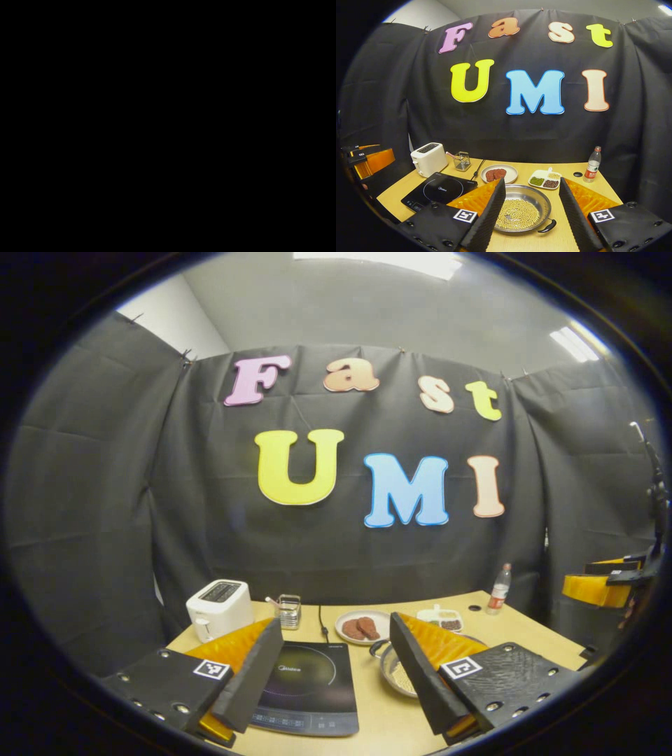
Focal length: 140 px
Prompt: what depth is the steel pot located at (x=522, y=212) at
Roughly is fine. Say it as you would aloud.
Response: sixteen inches

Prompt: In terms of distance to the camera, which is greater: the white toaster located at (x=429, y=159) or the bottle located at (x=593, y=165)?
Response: the white toaster

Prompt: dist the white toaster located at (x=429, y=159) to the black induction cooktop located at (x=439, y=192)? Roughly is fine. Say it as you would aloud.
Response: ten inches

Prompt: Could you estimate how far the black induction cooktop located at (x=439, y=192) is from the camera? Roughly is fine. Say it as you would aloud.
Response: eighteen inches

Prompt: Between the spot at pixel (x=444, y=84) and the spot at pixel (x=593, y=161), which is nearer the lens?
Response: the spot at pixel (x=593, y=161)

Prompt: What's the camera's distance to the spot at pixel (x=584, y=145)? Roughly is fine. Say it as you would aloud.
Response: twenty-nine inches

